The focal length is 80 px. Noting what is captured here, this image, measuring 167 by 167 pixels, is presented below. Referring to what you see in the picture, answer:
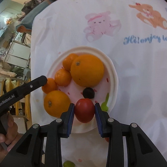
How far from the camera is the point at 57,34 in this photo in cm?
26.9

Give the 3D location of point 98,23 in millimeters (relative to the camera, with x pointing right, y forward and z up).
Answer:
(43, 181, 176)

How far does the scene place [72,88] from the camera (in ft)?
0.631

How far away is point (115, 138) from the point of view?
50 millimetres

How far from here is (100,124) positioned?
76 mm

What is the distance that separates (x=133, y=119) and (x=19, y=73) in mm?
2454

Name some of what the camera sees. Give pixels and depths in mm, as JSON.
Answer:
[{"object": "red tomato", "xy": [84, 111], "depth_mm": 108}]

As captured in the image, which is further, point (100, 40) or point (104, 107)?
point (100, 40)

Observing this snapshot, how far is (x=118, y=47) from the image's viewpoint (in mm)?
139

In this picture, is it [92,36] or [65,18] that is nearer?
[92,36]

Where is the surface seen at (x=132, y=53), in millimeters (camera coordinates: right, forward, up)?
(92, 121, 58)

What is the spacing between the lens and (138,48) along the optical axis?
115 mm

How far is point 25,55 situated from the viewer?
1.866 m

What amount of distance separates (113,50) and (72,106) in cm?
13.2

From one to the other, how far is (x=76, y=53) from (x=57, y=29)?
0.214 metres

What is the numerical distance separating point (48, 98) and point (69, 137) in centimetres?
11.2

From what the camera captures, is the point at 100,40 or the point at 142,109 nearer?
the point at 142,109

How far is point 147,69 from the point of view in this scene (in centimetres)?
10.3
